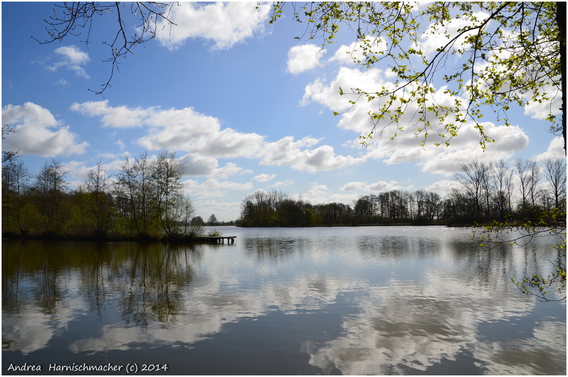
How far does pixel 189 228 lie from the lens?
3644cm

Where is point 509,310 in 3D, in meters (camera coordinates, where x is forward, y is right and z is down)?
(8.79, 6.48, 3.51)

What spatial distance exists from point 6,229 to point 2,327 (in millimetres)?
41664

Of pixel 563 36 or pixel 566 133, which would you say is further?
pixel 566 133

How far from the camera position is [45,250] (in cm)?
2630

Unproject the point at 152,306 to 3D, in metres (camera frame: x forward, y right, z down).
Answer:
(9.32, -4.00, 3.60)

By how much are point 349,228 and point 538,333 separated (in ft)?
227

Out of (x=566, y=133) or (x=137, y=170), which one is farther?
(x=137, y=170)

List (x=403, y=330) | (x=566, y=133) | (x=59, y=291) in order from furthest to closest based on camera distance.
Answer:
1. (x=59, y=291)
2. (x=403, y=330)
3. (x=566, y=133)

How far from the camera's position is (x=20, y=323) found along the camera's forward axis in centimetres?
780

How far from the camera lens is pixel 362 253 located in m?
22.5

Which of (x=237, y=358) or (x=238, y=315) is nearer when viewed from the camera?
(x=237, y=358)

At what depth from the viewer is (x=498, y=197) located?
51031 millimetres

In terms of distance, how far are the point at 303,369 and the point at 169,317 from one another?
4.35 m

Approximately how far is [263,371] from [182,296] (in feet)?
19.5

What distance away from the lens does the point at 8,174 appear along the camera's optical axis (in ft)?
120

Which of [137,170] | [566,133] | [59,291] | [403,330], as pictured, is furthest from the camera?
[137,170]

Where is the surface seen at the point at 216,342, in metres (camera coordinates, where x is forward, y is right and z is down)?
(6.71, -1.48, 3.39)

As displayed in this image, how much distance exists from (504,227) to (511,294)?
6535mm

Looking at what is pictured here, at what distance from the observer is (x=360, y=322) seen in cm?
788

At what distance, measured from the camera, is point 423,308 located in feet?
29.6

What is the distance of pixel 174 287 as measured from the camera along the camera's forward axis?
470 inches

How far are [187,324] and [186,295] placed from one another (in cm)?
312
